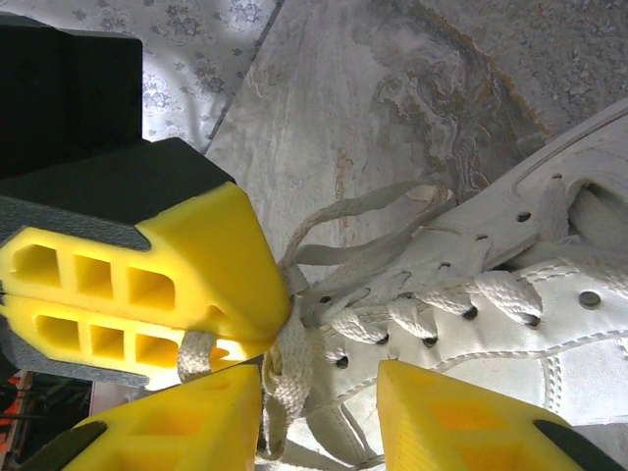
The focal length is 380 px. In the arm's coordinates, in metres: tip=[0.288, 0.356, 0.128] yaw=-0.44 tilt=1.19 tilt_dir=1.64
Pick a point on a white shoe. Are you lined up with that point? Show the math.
White shoe: pixel (500, 293)
Spot straight below the gripper: (373, 386)
Offset right in the picture ≈ 0.036 m
Offset up in the picture ≈ 0.017 m
Picture right, in the arm's axes = (cos(yaw), sin(yaw)) = (cos(-0.44), sin(-0.44)) = (0.905, -0.426)
Picture up, in the arm's axes = (-sin(yaw), cos(yaw)) = (0.426, 0.905)
Move = offset right × picture right + offset up × picture up = 0.036 × (0.905, -0.426) + 0.017 × (0.426, 0.905) = (0.040, 0.000) m
New position = tip + move = (0.288, 0.356) + (0.040, 0.000) = (0.328, 0.356) m
Length of the move = √(0.040² + 0.000²) = 0.040 m
Lined up (within 0.02 m)? 0.040 ≥ 0.02, so no
